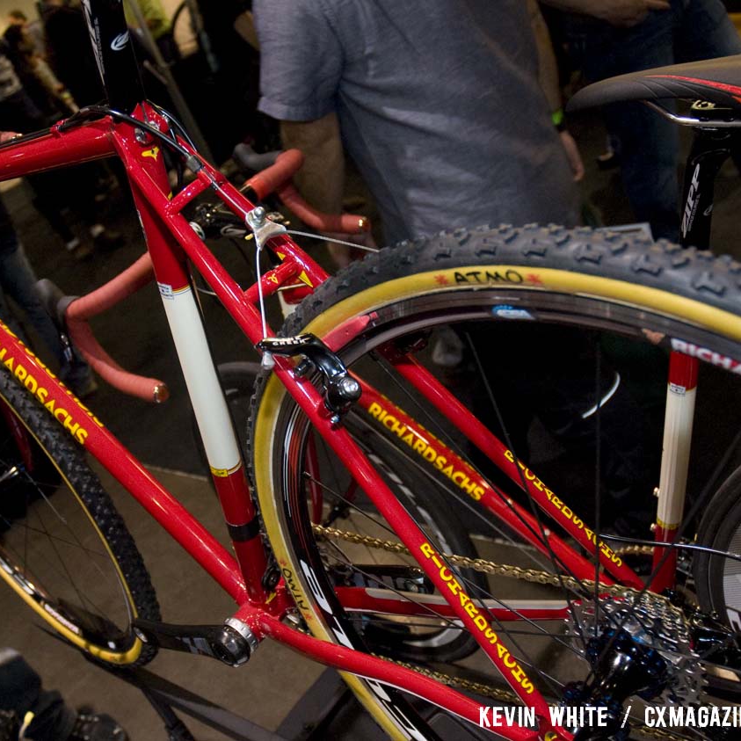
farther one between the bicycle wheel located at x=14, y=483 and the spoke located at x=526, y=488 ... the bicycle wheel
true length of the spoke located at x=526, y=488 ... 11.1 inches
